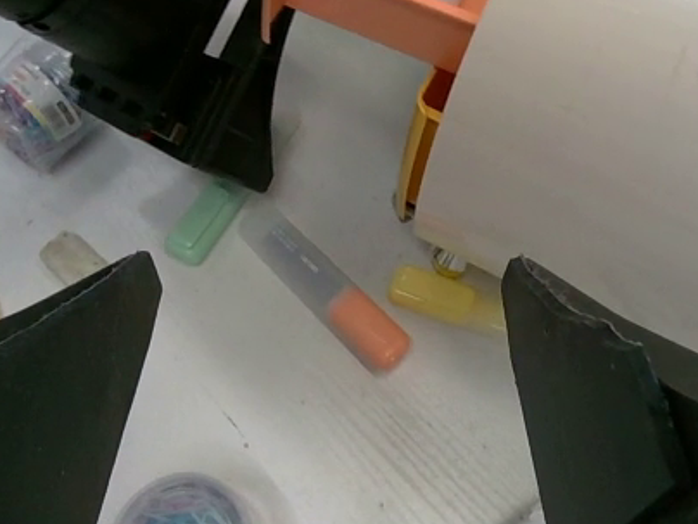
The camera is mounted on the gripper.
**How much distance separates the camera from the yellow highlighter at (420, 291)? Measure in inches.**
14.4 in

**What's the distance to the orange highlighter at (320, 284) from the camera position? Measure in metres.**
0.382 m

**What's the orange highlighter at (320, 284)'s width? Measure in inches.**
1.1 in

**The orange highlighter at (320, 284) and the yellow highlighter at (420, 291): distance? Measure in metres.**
0.057 m

